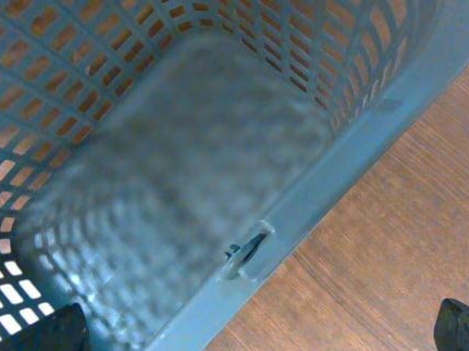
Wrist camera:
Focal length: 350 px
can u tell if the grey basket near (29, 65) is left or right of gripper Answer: Left
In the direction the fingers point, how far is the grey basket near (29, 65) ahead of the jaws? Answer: 255mm
